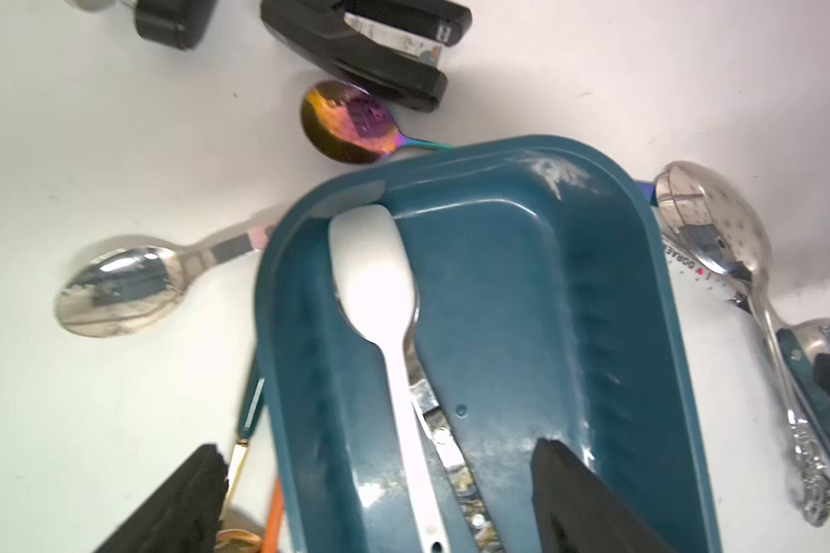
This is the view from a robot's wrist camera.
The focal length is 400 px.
Input: Suppose a robot labels objects in order along a horizontal pass, and the white spoon at (374, 283) gets a later label than the steel spoon at (709, 217). Did it start at the left or right?
Output: Right
Input: Someone behind the camera is looking at the steel spoon at (709, 217). Which way should they turn their head to see the iridescent spoon at (350, 129), left or right?
Output: Left
Input: If a horizontal line swept down the image from its top edge, which would it touch first, the white spoon at (374, 283) or the iridescent spoon at (350, 129)?
Output: The iridescent spoon
